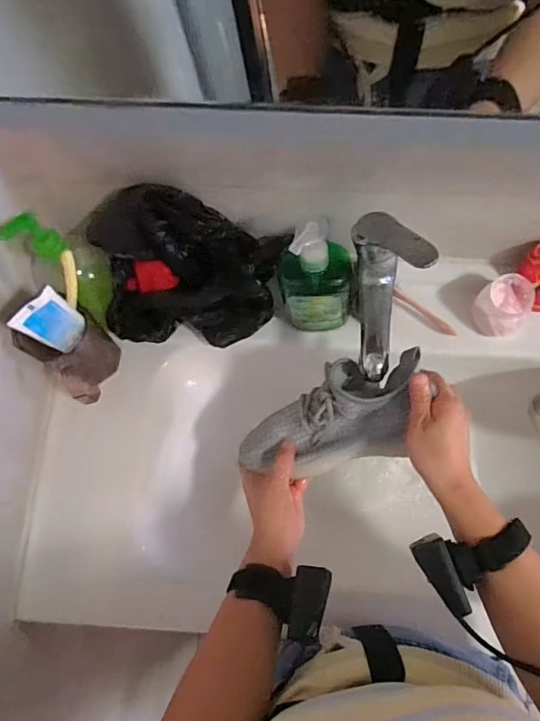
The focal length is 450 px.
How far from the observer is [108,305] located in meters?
0.612

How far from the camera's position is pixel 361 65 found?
63.0 centimetres

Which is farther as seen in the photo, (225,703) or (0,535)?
(0,535)

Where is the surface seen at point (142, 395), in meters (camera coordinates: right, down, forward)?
(-0.162, 0.053, 0.612)

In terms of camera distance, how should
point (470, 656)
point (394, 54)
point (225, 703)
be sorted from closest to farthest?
point (225, 703) < point (470, 656) < point (394, 54)

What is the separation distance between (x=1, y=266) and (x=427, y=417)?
1.555 ft

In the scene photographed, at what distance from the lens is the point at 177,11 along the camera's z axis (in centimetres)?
102.2

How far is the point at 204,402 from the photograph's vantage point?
64.0 centimetres

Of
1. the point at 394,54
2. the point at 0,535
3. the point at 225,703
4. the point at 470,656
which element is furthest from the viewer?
the point at 394,54

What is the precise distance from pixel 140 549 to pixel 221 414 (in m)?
0.207

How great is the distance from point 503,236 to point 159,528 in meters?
0.554

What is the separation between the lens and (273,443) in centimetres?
50.8

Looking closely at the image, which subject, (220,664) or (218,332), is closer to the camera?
(220,664)

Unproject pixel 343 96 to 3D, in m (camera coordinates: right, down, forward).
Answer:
(0.102, -0.335, 0.648)

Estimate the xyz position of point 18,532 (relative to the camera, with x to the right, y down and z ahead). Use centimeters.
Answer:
(-29.3, 20.8, 54.3)

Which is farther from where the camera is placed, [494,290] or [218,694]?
[494,290]

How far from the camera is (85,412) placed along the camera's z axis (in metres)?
0.603

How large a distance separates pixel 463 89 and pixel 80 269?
1.567ft

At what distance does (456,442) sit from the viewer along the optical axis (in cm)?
38.3

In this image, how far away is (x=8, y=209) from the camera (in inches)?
21.43

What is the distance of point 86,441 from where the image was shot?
23.37 inches

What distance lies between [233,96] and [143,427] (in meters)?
0.870

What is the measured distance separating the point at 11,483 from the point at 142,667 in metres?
0.446
